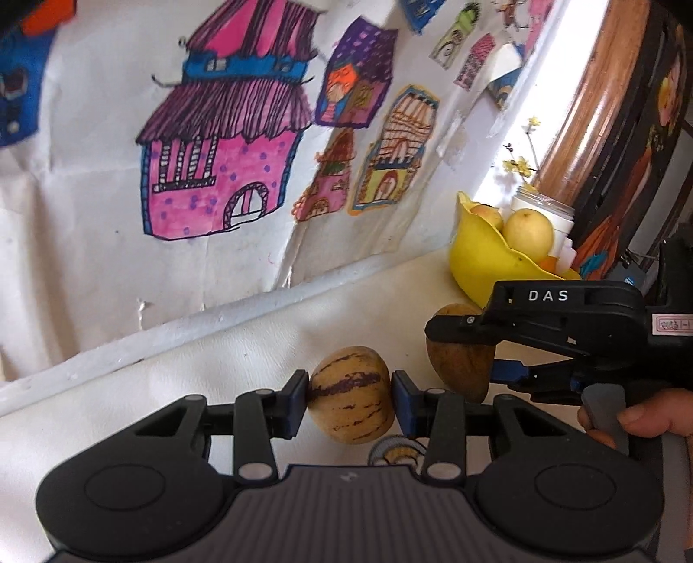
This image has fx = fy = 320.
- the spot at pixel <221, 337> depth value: 7.3in.
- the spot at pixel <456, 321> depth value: 7.8in.
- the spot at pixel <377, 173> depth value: 8.2in.
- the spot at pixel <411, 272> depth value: 14.4in.
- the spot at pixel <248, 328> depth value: 7.8in.
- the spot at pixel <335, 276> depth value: 10.5in.
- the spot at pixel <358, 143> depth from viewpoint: 6.9in.
